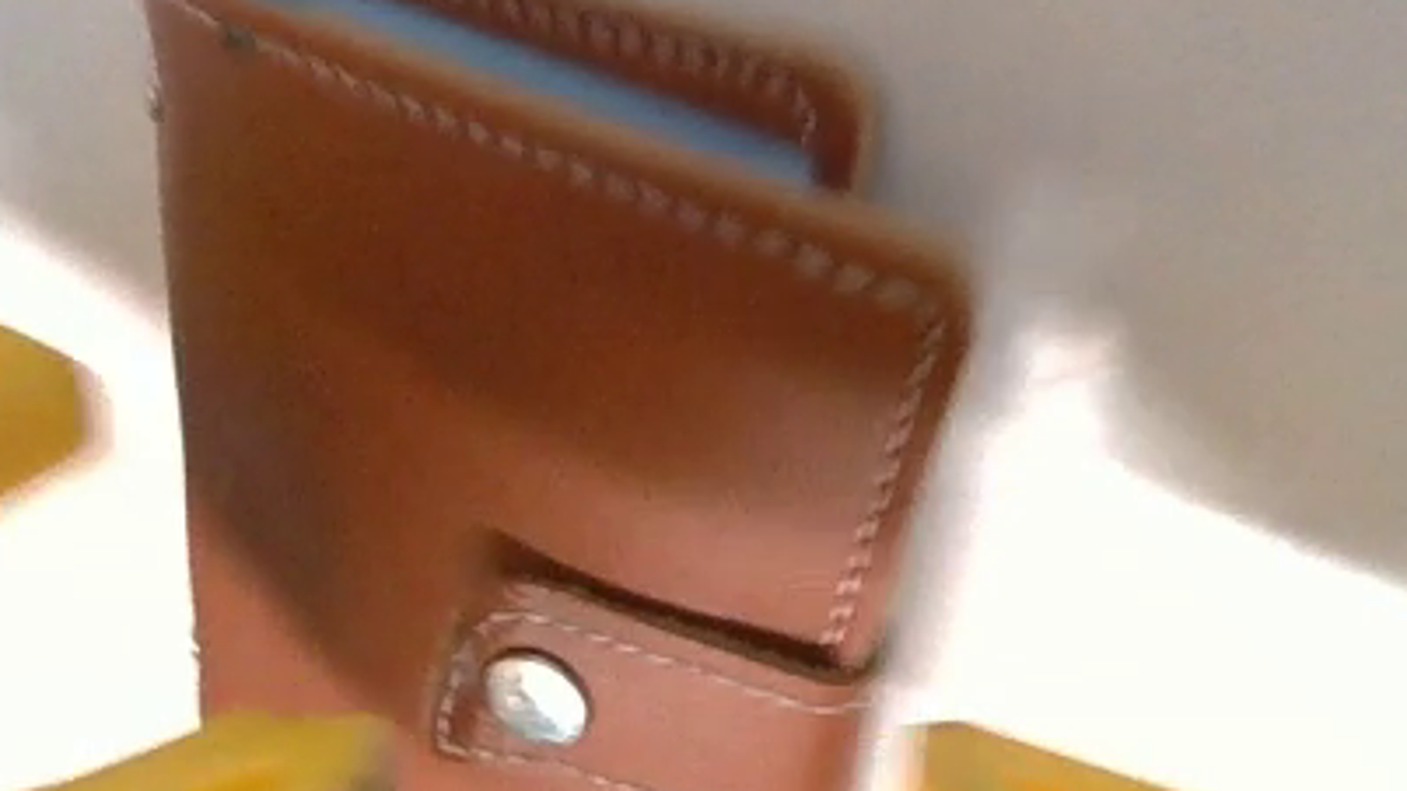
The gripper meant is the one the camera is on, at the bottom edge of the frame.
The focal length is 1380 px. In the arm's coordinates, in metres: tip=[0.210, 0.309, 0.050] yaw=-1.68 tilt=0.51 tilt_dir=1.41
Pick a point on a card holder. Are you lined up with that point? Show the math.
Card holder: pixel (526, 463)
Spot straight below the gripper: (765, 626)
Gap right in the image ≈ -0.021 m
Gap up in the image ≈ 0.009 m
Image right, in the arm's axes = (cos(yaw), sin(yaw)) = (cos(-1.68), sin(-1.68)) = (-0.109, -0.994)
Image up, in the arm's axes = (-sin(yaw), cos(yaw)) = (0.994, -0.109)
Move = gap right × image right + gap up × image up = -0.021 × (-0.109, -0.994) + 0.009 × (0.994, -0.109) = (0.011, 0.020) m
New position = tip + move = (0.210, 0.309) + (0.011, 0.020) = (0.221, 0.329) m
Length of the move = √(0.011² + 0.020²) = 0.023 m
Lined up (within 0.02 m)? 0.023 ≥ 0.02, so no
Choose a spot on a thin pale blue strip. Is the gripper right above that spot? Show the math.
Thin pale blue strip: pixel (519, 61)
Spot straight below the gripper: (765, 626)
Gap right in the image ≈ -0.029 m
Gap up in the image ≈ 0.039 m
Image right, in the arm's axes = (cos(yaw), sin(yaw)) = (cos(-1.68), sin(-1.68)) = (-0.109, -0.994)
Image up, in the arm's axes = (-sin(yaw), cos(yaw)) = (0.994, -0.109)
Move = gap right × image right + gap up × image up = -0.029 × (-0.109, -0.994) + 0.039 × (0.994, -0.109) = (0.042, 0.025) m
New position = tip + move = (0.210, 0.309) + (0.042, 0.025) = (0.252, 0.334) m
Length of the move = √(0.042² + 0.025²) = 0.049 m
Lined up (within 0.02 m)? 0.049 ≥ 0.02, so no
